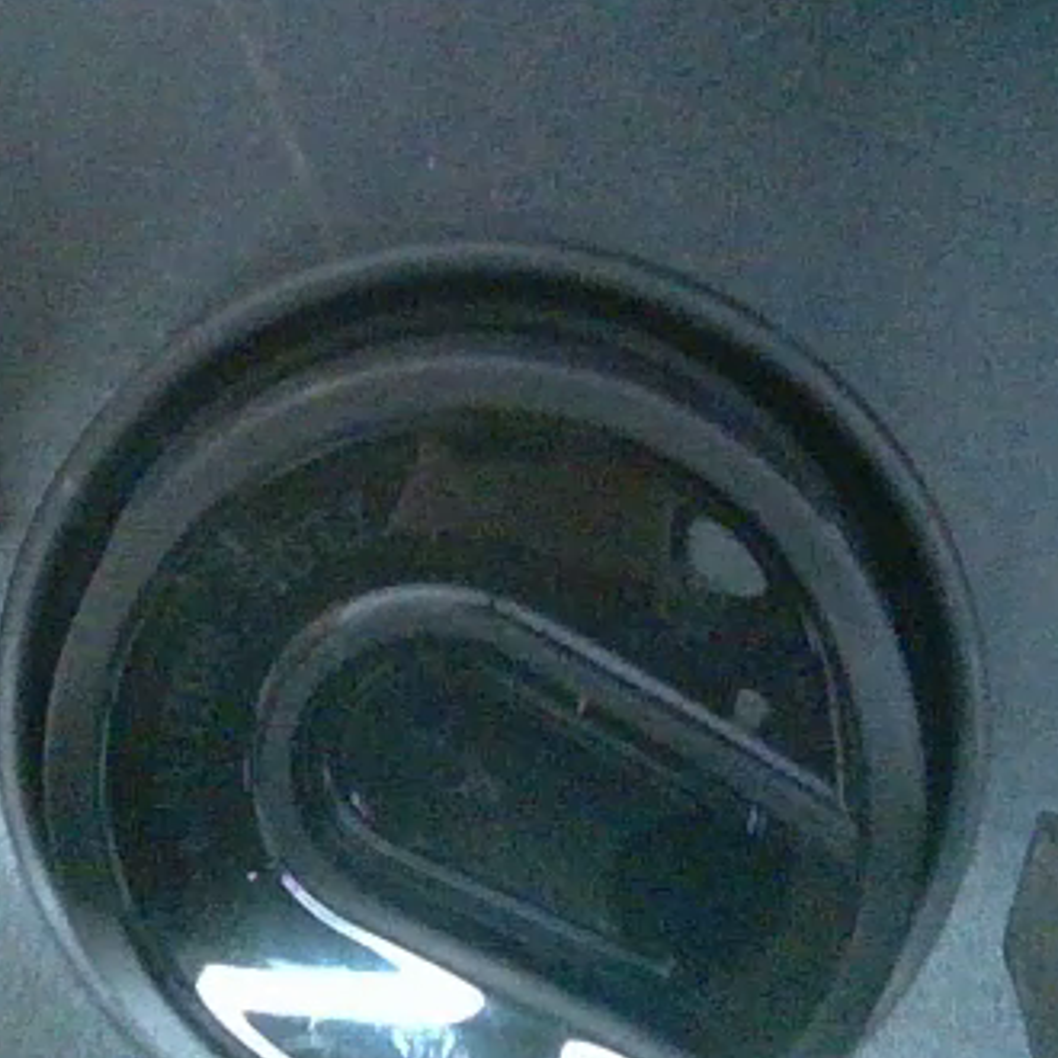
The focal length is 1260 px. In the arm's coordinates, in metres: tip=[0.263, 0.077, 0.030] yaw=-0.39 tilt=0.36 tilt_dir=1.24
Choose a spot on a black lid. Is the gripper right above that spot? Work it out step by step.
Black lid: pixel (482, 719)
Going straight down, the gripper lands at: (489, 857)
Error right in the image ≈ 0.000 m
Error up in the image ≈ 0.011 m
Image right, in the arm's axes = (cos(yaw), sin(yaw)) = (cos(-0.39), sin(-0.39)) = (0.925, -0.380)
Image up, in the arm's axes = (-sin(yaw), cos(yaw)) = (0.380, 0.925)
Move = error right × image right + error up × image up = 0.000 × (0.925, -0.380) + 0.011 × (0.380, 0.925) = (0.004, 0.010) m
Goal = tip + move = (0.263, 0.077) + (0.004, 0.010) = (0.267, 0.087) m
Distance to move = √(0.004² + 0.010²) = 0.011 m
Lined up (within 0.02 m)? 0.011 < 0.02, so yes
